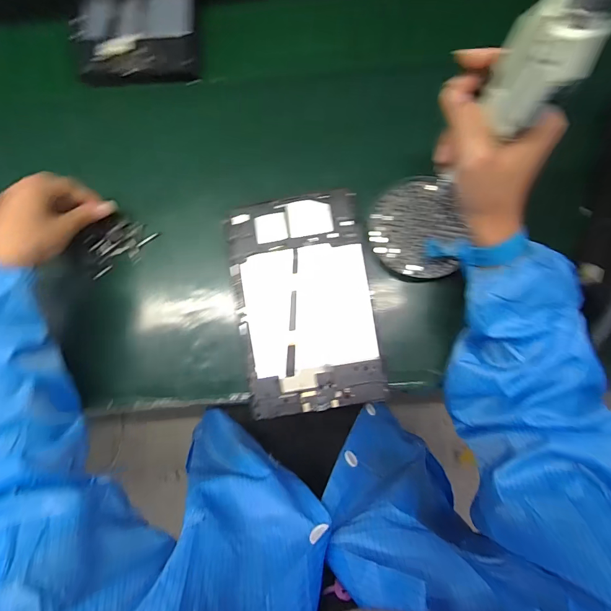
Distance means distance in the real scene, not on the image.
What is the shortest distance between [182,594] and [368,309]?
0.960 feet

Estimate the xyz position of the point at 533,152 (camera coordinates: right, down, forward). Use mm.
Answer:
(165, -111, 257)

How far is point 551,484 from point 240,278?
0.35 meters

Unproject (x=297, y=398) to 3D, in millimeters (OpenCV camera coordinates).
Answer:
(-8, 102, 391)

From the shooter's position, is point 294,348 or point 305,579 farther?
point 294,348

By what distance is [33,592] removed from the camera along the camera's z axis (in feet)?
0.81

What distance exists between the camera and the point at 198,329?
41.6 centimetres

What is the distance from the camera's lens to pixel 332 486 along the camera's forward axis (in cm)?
38.1

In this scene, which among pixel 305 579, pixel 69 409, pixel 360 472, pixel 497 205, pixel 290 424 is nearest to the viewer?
pixel 305 579

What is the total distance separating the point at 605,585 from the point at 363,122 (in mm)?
490

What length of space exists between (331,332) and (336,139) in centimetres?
25.7

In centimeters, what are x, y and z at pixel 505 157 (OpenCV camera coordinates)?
(14.5, -10.7, 25.8)

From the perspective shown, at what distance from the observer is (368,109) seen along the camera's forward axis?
453 millimetres

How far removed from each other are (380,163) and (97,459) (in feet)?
3.93

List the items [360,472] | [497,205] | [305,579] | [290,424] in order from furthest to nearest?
[290,424] > [360,472] > [497,205] > [305,579]

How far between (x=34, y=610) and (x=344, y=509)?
0.827 ft

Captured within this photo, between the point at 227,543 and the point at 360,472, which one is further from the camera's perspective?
the point at 360,472

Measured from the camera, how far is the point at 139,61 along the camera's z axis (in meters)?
0.43

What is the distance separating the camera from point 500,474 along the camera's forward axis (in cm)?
31.9

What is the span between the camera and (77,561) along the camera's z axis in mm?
283

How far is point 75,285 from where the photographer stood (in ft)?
1.42

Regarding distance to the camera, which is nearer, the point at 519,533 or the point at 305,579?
the point at 305,579

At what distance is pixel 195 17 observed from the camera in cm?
44.6
